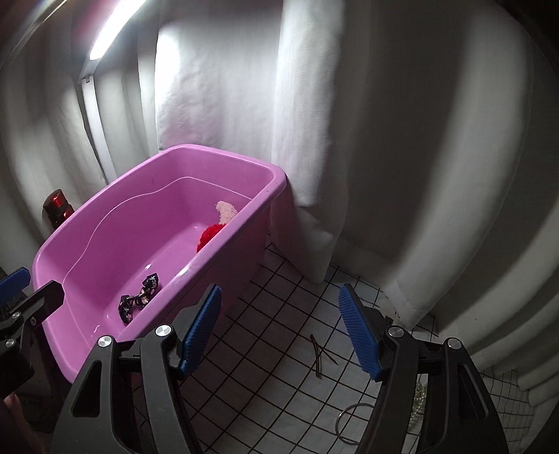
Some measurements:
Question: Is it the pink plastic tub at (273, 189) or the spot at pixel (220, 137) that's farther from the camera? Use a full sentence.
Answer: Given the pink plastic tub at (273, 189) and the spot at pixel (220, 137), the farther one from the lens is the spot at pixel (220, 137).

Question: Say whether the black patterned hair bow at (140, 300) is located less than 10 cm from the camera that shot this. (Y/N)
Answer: N.

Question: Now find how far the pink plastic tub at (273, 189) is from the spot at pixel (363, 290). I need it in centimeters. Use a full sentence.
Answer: The distance separating the spot at pixel (363, 290) and the pink plastic tub at (273, 189) is roughly 25.6 cm.

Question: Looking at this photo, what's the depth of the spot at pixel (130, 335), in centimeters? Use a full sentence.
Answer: The spot at pixel (130, 335) appears at a camera distance of 12.1 cm.

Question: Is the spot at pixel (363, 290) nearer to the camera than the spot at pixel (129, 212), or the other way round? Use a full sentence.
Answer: The nearer to the camera, of the spot at pixel (129, 212) and the spot at pixel (363, 290), is the spot at pixel (129, 212).

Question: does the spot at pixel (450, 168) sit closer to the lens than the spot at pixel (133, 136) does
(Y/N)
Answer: Y.

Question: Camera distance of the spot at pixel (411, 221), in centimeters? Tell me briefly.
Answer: The spot at pixel (411, 221) sits 26.2 cm from the camera.

